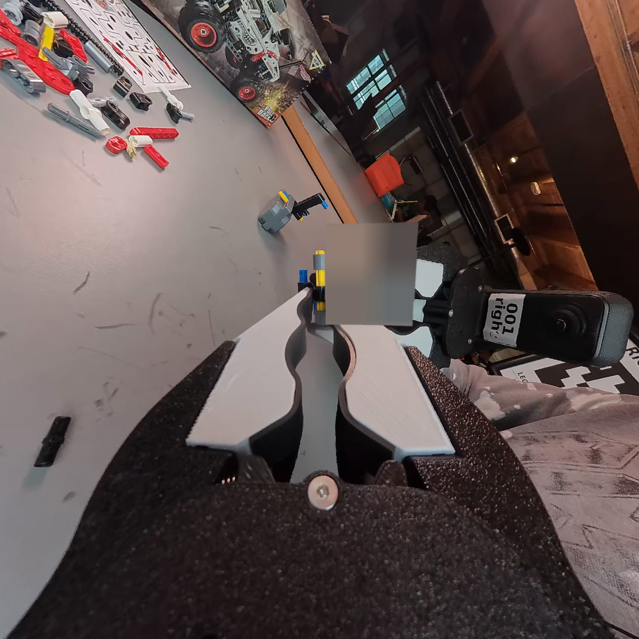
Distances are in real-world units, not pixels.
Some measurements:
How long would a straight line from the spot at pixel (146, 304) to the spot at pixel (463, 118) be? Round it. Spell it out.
six hundred twelve centimetres
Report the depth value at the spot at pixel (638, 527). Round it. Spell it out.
eighteen centimetres
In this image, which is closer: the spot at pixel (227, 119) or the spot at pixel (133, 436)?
the spot at pixel (133, 436)
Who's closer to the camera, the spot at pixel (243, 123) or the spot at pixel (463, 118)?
the spot at pixel (243, 123)
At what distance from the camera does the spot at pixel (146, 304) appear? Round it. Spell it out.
fifteen centimetres
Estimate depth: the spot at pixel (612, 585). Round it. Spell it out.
sixteen centimetres
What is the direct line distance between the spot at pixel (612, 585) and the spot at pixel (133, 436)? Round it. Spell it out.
twenty-eight centimetres
